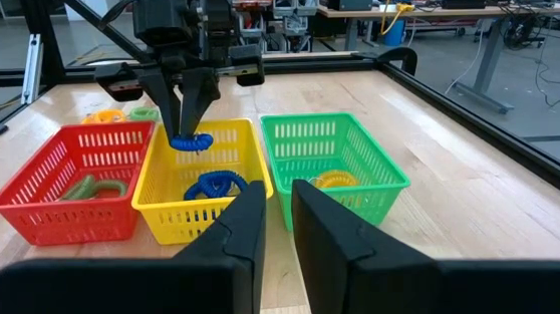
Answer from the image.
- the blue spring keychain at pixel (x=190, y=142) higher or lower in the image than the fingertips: higher
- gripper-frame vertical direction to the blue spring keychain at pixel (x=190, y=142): down
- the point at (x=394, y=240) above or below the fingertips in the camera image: below
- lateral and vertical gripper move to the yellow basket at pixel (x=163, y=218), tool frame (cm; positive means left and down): 8, 9
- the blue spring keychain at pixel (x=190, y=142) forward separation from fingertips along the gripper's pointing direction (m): 0.20
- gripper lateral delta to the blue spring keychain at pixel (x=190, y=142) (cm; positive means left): 6
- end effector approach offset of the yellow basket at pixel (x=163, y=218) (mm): 121
